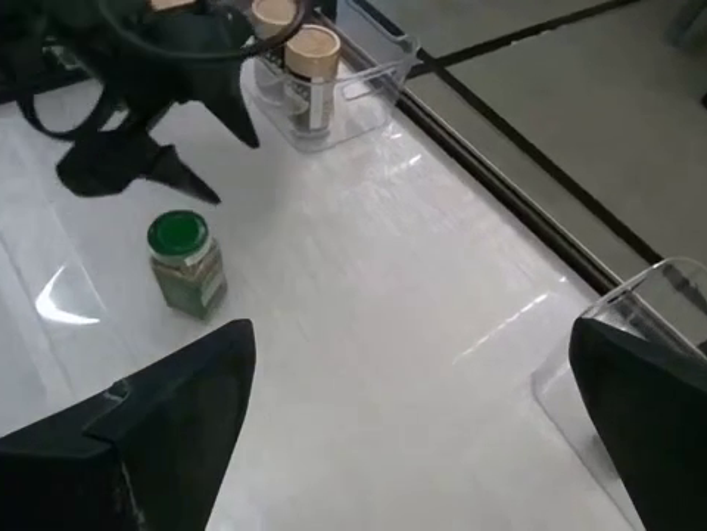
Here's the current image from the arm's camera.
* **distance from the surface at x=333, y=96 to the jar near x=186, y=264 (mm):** 272
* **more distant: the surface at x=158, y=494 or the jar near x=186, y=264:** jar near x=186, y=264
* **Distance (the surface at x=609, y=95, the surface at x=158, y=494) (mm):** 2720
